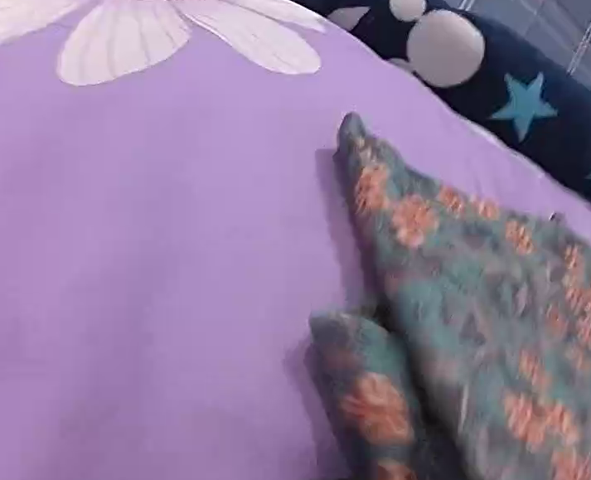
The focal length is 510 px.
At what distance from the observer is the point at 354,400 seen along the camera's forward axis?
4.74 inches

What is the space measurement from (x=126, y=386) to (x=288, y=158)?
110 mm

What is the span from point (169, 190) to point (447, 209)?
0.119 m

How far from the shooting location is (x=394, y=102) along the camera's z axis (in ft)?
0.910

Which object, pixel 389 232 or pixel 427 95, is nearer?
pixel 389 232

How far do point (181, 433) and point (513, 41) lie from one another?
391 millimetres

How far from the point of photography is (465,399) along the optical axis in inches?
5.37

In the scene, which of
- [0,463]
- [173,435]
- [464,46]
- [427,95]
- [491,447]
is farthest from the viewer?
[464,46]

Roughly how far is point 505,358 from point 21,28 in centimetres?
22.7

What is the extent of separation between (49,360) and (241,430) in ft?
0.151

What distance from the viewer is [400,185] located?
198 millimetres

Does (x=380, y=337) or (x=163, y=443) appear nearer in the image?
(x=163, y=443)

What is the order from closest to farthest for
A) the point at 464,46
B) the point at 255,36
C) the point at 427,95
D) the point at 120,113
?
the point at 120,113, the point at 255,36, the point at 427,95, the point at 464,46

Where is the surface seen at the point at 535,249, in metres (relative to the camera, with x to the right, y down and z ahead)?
(0.121, 0.002, 0.238)

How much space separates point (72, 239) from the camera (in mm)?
122

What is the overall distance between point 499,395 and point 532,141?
290 millimetres

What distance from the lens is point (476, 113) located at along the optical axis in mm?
376

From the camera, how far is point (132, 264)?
125 millimetres

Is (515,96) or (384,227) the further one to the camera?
(515,96)

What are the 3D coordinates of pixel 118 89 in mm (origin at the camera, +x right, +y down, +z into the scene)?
(-64, -54, 169)

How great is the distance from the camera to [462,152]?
282mm

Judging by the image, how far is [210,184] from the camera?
158 mm

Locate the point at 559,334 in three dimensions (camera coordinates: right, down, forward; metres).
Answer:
(0.119, 0.041, 0.207)
